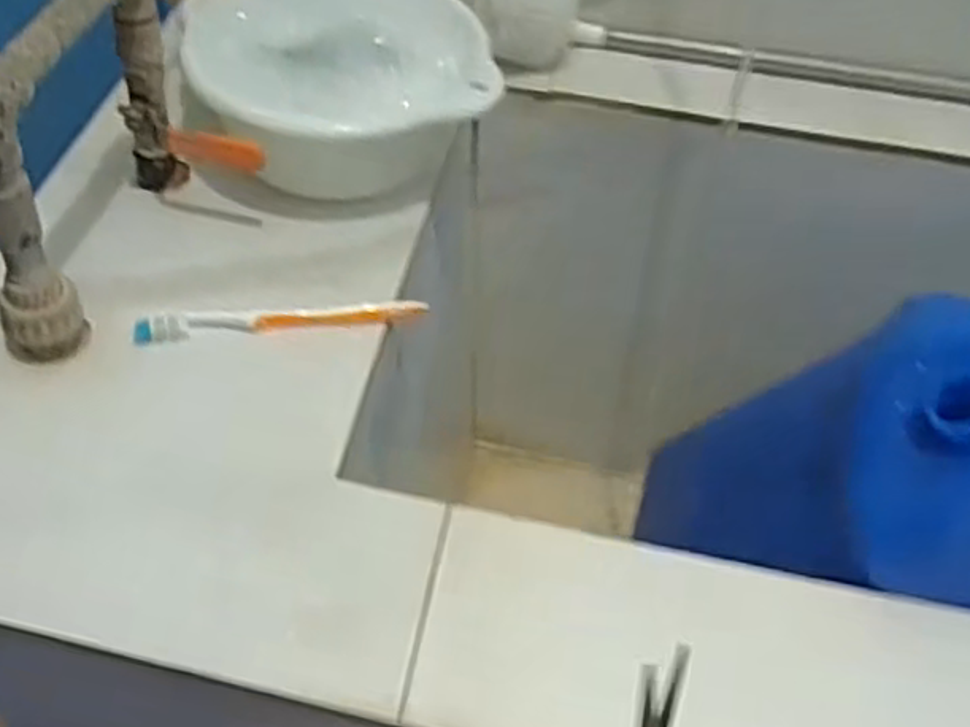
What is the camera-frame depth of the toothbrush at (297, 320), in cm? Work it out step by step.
Opposite edges: (132, 331), (428, 307)
Physical size across the view ≈ 18.1 cm
Apparent size = √((428 − 132)² + (331 − 307)²) = 297 px
Focal length ≈ 1020 px
Depth = focal length × physical size / apparent size = 1020 × 18.1 / 297 = 62.2 cm
